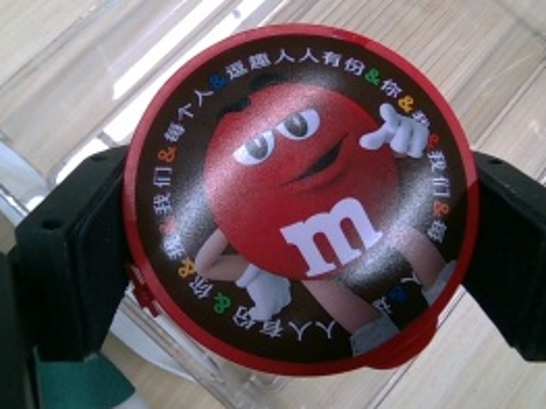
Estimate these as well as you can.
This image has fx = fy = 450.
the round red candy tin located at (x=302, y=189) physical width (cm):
5.8
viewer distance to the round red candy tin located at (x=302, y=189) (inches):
2.8
